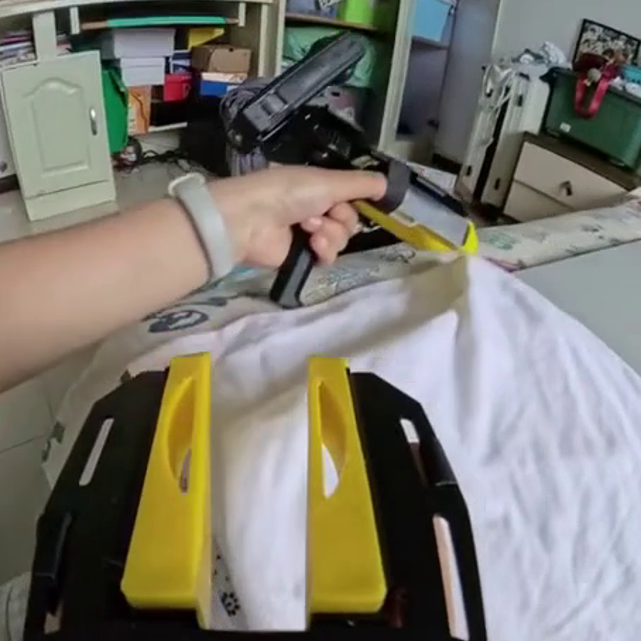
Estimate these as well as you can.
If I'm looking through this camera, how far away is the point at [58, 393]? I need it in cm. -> 90.4
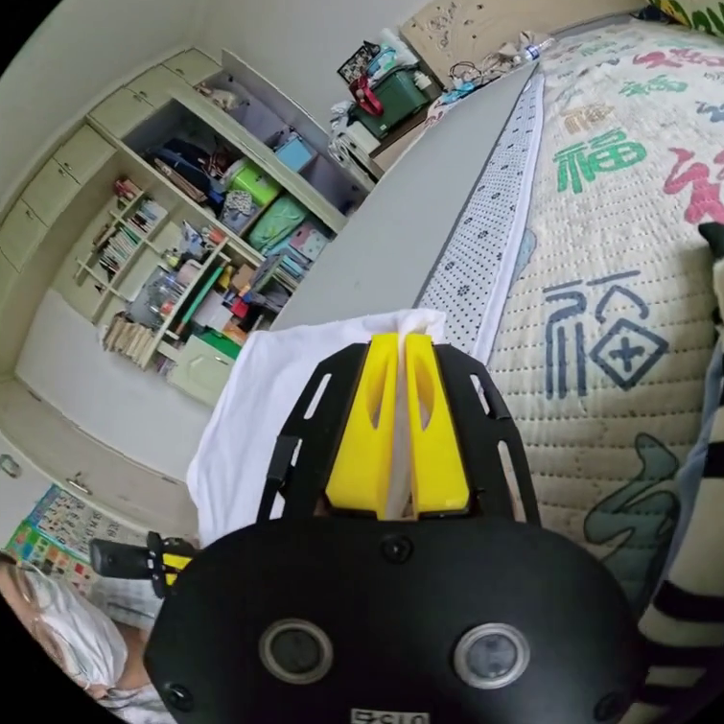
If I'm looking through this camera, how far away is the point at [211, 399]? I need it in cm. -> 238.9
